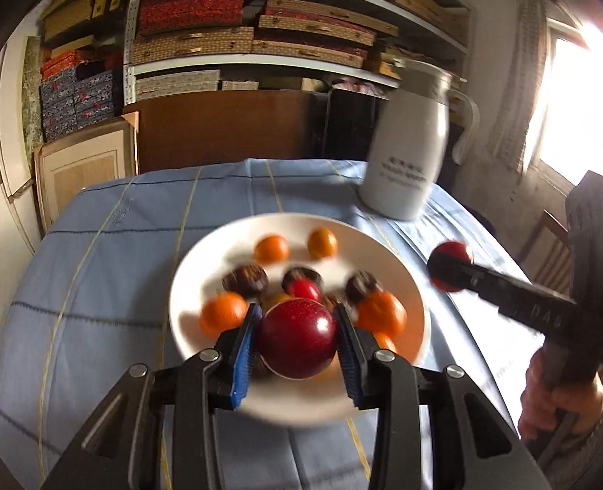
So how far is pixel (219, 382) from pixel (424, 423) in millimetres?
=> 182
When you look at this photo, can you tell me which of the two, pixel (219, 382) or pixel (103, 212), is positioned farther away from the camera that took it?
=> pixel (103, 212)
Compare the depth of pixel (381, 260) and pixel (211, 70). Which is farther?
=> pixel (211, 70)
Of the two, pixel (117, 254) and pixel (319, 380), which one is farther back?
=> pixel (117, 254)
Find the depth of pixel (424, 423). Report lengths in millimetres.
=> 139
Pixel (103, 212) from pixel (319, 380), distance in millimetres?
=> 443
